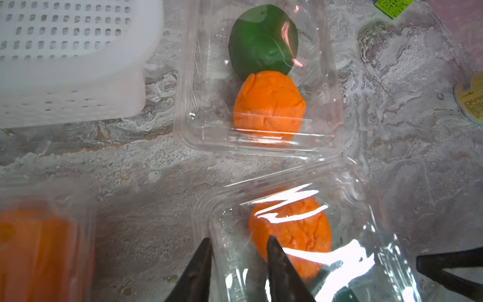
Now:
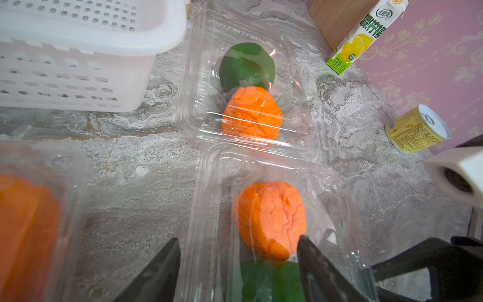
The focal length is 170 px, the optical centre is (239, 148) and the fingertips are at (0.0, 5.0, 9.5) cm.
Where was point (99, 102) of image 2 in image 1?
[100, 114]
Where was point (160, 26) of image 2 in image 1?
[134, 33]
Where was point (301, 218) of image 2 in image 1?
[324, 233]
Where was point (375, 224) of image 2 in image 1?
[420, 219]
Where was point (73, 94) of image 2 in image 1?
[70, 112]
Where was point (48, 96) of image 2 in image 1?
[47, 117]
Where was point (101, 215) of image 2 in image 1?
[122, 223]
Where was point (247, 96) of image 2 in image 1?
[257, 90]
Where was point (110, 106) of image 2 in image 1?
[112, 114]
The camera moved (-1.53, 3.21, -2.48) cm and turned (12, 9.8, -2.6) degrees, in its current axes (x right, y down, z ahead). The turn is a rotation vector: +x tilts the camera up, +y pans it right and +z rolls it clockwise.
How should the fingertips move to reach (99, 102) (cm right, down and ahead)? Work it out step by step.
In image 1: (100, 114)
Lens distortion: small
Without the rotation = (100, 114) rotated by (-12, -9.8, 2.6) degrees = (49, 139)
Disparity in x = 49 - 99 = -50 px
Pixels from centre = 49 - 239 = -190 px
Depth = (focal length × move right - pixels from centre × move ahead) / disparity = (170 × (-1.53) - (-190) × (-2.48)) / (-50) = (-260.1 - 471.2) / (-50) = -731.3 / (-50) = 14.6 cm
Right of the camera ≈ -12.1 cm
Down from the camera ≈ -3.7 cm
Offset = (right, down, depth) - fingertips = (-12.1, -3.7, 14.6) - (0.0, 5.0, 9.5) = (-12.1, -8.7, 5.1) cm
If I closed now, would that point be between the fingertips? no
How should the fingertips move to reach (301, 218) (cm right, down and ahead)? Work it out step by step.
In image 1: (324, 233)
Lens distortion: small
Without the rotation = (324, 233) rotated by (-12, -9.8, 2.6) degrees = (294, 279)
Disparity in y = 279 - 218 = 61 px
Pixels from centre = 279 - 148 = 131 px
Depth = (focal length × move down - pixels from centre × move ahead) / disparity = (170 × 3.21 - 131 × (-2.48)) / 61 = (545.7 - (-324.88)) / 61 = 870.58 / 61 = 14.3 cm
Right of the camera ≈ 5.2 cm
Down from the camera ≈ 5.5 cm
Offset = (right, down, depth) - fingertips = (5.2, 5.5, 14.3) - (0.0, 5.0, 9.5) = (5.2, 0.5, 4.8) cm
If I closed now, would that point be between the fingertips? no
